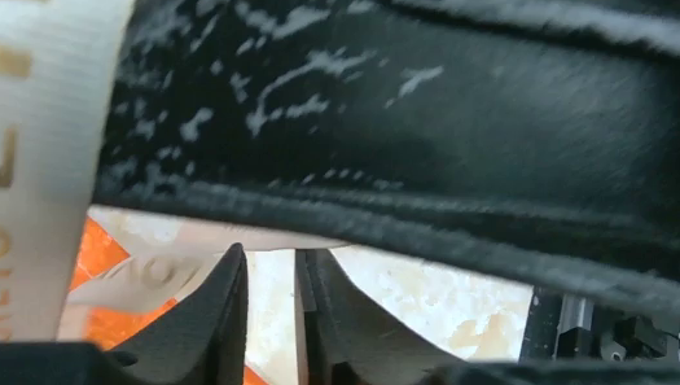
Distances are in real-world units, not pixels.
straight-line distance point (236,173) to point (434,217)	2 centimetres
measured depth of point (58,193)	5 centimetres
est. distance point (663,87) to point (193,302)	8 centimetres
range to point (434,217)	6 centimetres
